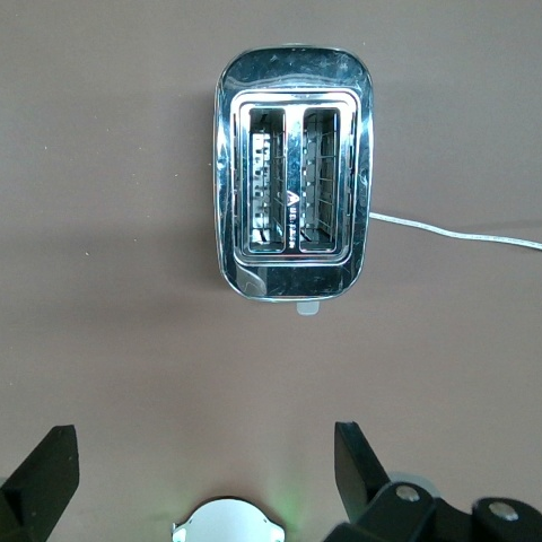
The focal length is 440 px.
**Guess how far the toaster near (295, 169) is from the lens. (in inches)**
Close to 16.5 in.

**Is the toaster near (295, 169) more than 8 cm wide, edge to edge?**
yes

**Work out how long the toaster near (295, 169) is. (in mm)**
My estimate is 240 mm.

